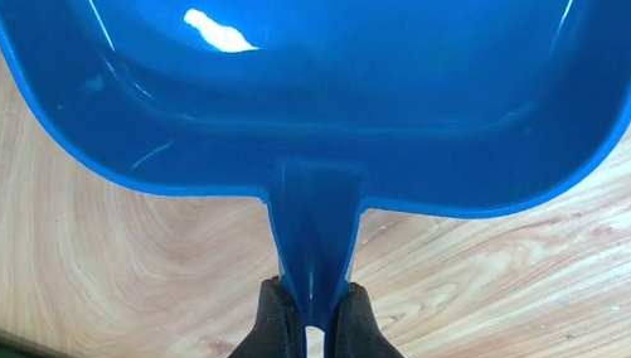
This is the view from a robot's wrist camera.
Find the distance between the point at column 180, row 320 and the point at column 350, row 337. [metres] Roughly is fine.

0.18

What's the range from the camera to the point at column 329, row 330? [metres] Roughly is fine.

0.11

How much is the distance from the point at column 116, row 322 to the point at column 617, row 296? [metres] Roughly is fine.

0.23

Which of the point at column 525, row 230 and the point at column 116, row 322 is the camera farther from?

point at column 116, row 322

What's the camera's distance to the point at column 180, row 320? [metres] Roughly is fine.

0.26

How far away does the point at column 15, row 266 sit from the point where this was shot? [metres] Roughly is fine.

0.25

